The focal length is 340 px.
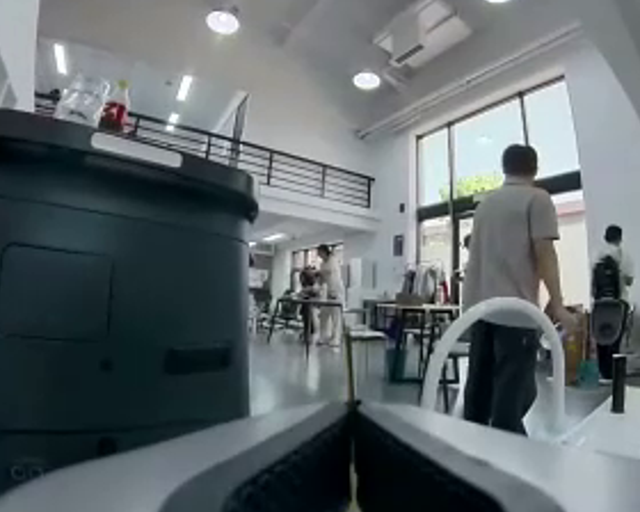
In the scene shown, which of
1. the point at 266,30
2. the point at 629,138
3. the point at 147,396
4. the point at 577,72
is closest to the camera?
the point at 147,396

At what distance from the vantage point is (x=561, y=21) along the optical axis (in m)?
3.370

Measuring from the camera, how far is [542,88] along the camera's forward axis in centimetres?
417.3

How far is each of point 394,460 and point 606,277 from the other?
4.009 m

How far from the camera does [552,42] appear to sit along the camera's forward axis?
11.806 feet

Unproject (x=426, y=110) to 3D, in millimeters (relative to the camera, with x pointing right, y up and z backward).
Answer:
(1897, 2616, -5701)

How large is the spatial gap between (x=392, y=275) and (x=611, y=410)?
17.585 ft

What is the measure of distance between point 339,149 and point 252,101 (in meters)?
1.855

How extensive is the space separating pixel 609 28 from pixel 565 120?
10.139 ft

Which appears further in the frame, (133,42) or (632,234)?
(133,42)

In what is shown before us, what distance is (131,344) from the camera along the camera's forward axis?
1.555 ft

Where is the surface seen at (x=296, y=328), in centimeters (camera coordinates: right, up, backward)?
(-37.3, -111.1, -526.3)

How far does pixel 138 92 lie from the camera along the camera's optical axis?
15.537ft

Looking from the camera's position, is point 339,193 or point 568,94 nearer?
point 568,94

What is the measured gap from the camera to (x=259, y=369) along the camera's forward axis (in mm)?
3349

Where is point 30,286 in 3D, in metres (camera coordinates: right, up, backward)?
(-0.391, -0.046, -0.396)

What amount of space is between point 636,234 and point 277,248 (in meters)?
5.428

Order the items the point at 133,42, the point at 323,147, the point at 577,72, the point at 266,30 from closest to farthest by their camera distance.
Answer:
the point at 577,72
the point at 133,42
the point at 266,30
the point at 323,147

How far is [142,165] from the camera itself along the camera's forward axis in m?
0.454

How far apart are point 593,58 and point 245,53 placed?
5186 millimetres

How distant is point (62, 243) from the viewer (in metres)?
0.424

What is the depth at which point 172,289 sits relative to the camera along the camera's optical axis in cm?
52.3

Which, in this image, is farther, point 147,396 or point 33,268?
point 147,396
